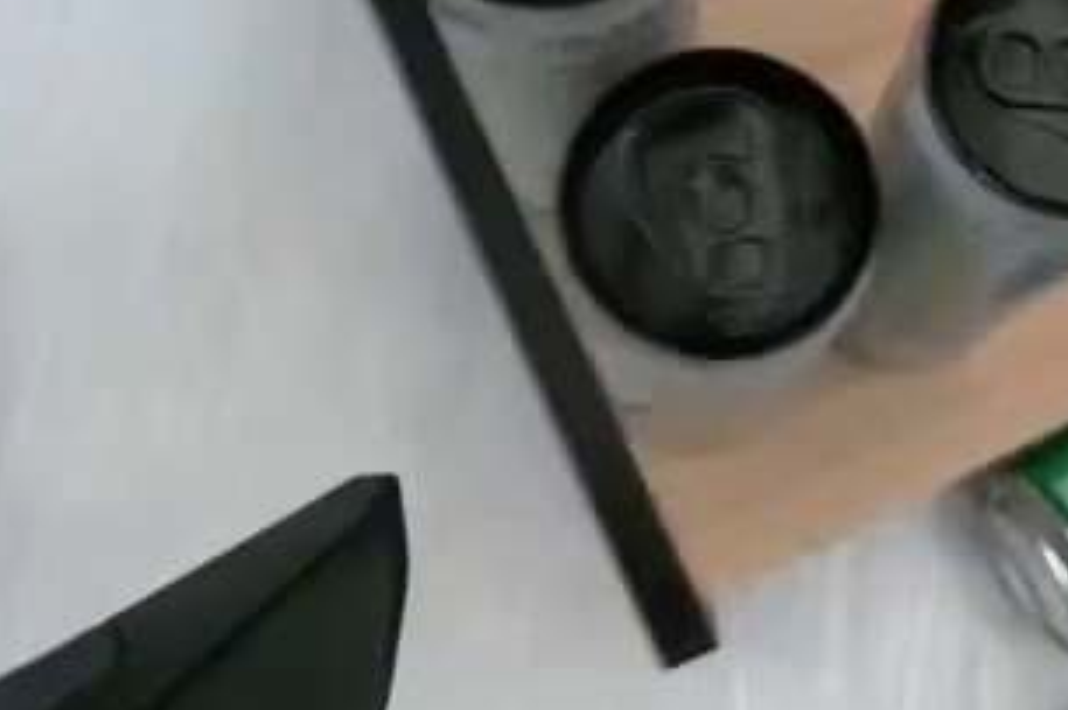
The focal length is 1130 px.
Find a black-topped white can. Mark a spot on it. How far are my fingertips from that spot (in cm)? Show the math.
Where the fingertips would meet: pixel (745, 538), depth ≈ 10.9 cm
Black-topped white can: pixel (716, 187), depth ≈ 18.4 cm
Forward = object depth - fingertip depth = 18.4 - 10.9 = 7.5 cm
Right of the fingertips ≈ 0.2 cm
Down from the fingertips ≈ -4.5 cm
Straight-line distance = sqrt(forward^2 + right^2 + down^2) = sqrt(7.5^2 + 0.2^2 + (-4.5)^2) = 8.7 cm
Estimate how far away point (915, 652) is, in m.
0.364
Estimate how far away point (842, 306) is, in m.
0.180
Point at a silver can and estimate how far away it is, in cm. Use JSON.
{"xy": [1059, 103], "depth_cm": 18.5}
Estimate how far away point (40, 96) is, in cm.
40.5
